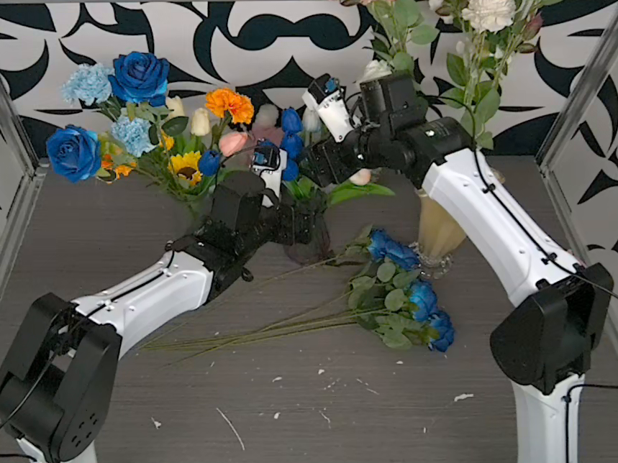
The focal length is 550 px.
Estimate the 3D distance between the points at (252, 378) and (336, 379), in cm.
14.0
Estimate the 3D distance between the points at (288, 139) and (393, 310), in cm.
34.4
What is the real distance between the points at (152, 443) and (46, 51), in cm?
74.9
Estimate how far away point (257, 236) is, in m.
0.758
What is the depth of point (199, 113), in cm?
86.2
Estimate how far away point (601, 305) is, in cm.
54.2
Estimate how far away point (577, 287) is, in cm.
56.3
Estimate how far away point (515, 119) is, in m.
1.204
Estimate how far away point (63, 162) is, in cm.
60.3
